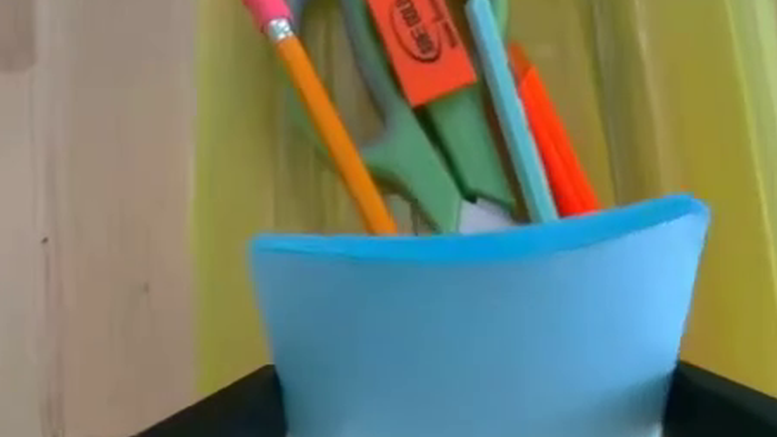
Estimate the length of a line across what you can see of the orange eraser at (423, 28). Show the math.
Real size ~ 2.0 cm
Edges: (385, 44), (451, 18)
Size in pixels = sqrt((451 - 385)**2 + (44 - 18)**2) = 71 px
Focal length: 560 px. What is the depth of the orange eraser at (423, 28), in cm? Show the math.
Distance = focal length * real size / size in pixels = 560 * 2.0 / 71 = 15.8 cm
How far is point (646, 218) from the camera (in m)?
0.08
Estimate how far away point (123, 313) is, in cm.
17.0
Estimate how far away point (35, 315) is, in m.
0.17
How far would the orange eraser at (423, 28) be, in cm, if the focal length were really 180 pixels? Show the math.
Distance = focal length * real size / size in pixels = 180 * 2.0 / 71 = 5.1 cm
